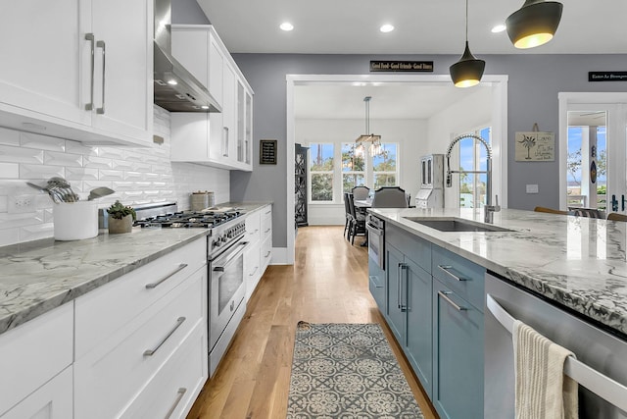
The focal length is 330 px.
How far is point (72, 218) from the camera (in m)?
1.319
